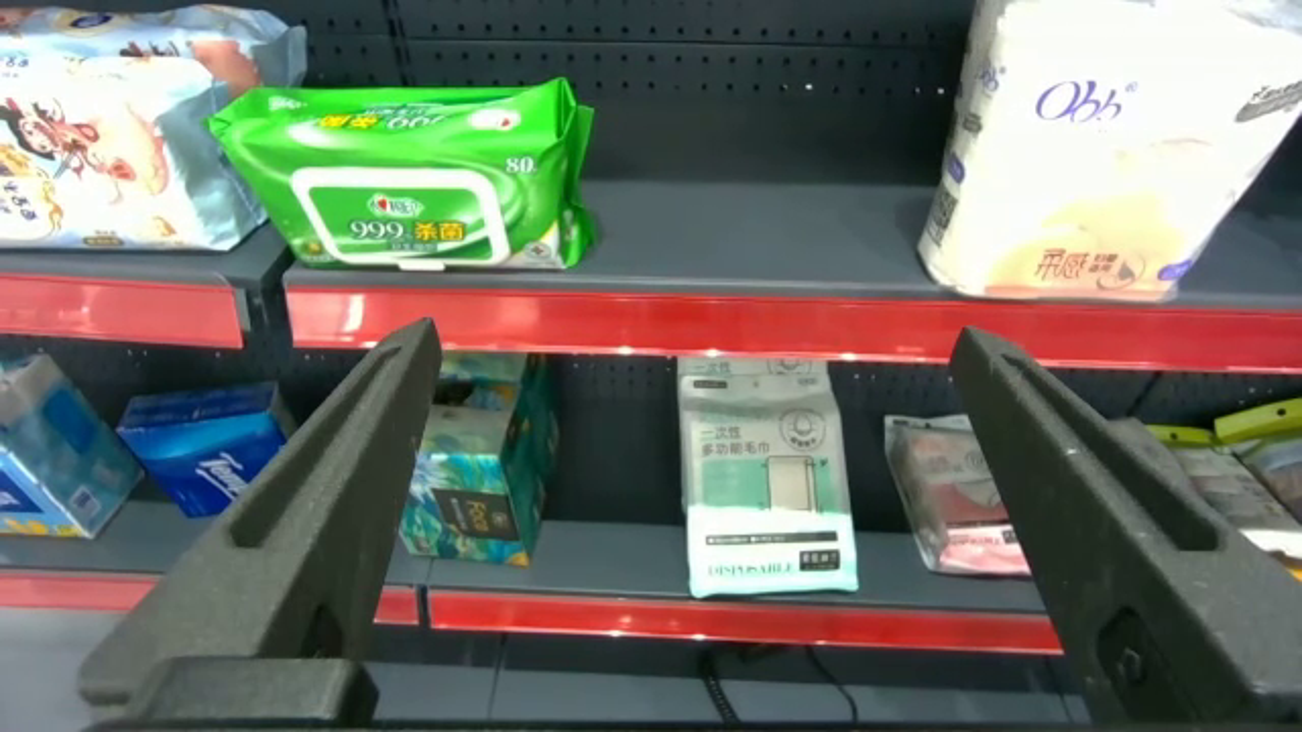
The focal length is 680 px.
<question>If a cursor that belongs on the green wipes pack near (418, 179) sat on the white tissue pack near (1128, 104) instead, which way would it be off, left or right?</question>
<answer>Right.</answer>
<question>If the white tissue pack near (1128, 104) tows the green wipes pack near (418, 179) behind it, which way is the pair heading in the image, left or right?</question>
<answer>Right.</answer>
